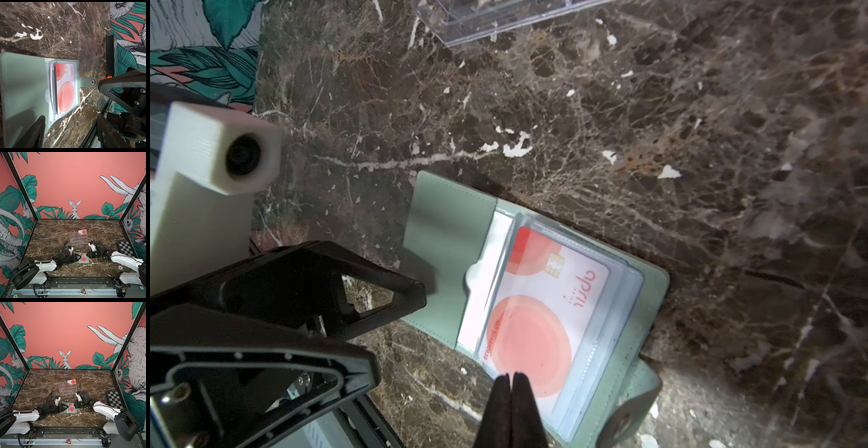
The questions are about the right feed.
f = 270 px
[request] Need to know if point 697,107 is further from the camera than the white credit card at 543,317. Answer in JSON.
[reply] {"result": false}
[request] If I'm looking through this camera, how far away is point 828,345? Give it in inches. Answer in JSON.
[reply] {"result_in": 3.8}
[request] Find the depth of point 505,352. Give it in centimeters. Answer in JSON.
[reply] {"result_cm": 16.1}
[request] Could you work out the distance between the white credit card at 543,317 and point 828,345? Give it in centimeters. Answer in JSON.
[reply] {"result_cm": 10.9}
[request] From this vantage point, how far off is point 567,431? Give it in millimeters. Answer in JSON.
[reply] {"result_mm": 141}
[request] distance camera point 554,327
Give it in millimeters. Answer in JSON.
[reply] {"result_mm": 145}
